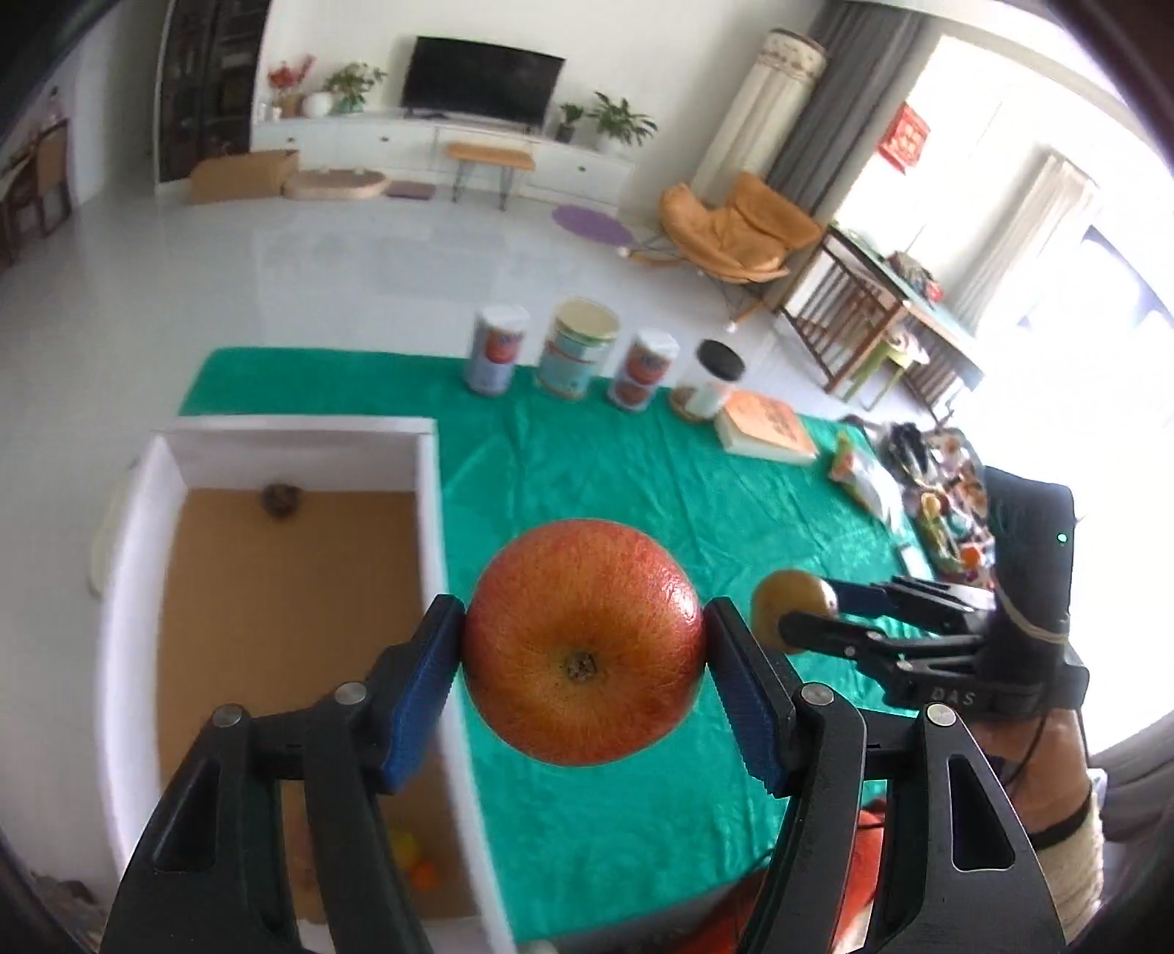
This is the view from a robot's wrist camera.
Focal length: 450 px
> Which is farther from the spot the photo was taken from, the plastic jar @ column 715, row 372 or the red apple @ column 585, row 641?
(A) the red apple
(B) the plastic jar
B
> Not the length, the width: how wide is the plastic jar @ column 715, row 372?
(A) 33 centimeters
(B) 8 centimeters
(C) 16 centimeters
B
